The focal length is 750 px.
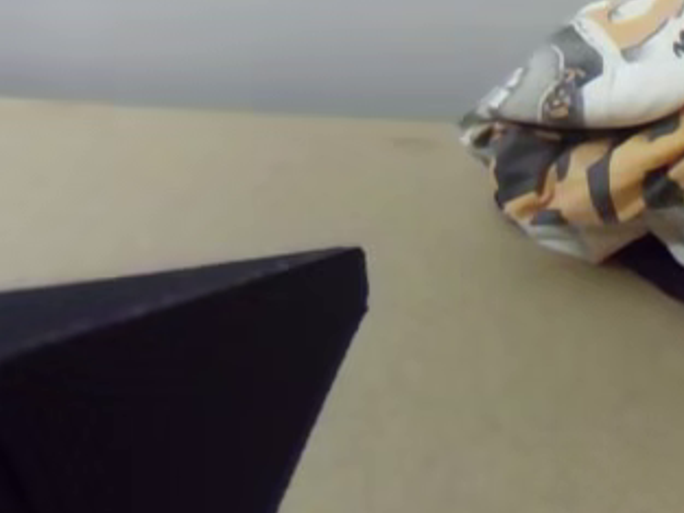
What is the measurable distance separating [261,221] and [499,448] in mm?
215

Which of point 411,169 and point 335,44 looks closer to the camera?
point 411,169

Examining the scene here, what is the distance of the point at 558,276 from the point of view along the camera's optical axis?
14.61 inches

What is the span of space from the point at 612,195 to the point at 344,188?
19.9 centimetres

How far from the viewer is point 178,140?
549mm

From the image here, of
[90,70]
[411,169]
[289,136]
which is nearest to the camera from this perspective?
[411,169]

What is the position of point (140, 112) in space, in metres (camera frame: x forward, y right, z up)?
(0.597, -0.169, 0.107)

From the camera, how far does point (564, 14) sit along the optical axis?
560 mm

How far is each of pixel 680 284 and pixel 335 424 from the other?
0.176 meters

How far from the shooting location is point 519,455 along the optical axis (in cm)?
27.0

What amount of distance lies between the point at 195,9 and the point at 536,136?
0.369 m

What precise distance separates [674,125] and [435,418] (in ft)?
0.518

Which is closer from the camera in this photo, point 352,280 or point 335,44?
point 352,280

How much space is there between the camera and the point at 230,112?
59.5 cm

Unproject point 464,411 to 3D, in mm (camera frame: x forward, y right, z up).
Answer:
(293, 45, -62)

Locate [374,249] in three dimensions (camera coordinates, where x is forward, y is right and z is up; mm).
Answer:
(406, 18, 4)

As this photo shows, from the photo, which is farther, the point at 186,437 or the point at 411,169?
the point at 411,169

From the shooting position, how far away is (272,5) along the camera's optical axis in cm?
59.3

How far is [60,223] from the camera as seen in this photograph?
43.7 centimetres

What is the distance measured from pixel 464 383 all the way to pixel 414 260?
0.101 metres

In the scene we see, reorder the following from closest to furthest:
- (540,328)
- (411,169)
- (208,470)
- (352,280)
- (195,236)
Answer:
(208,470) → (352,280) → (540,328) → (195,236) → (411,169)

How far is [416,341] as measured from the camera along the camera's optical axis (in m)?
0.336

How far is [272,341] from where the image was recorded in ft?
0.294
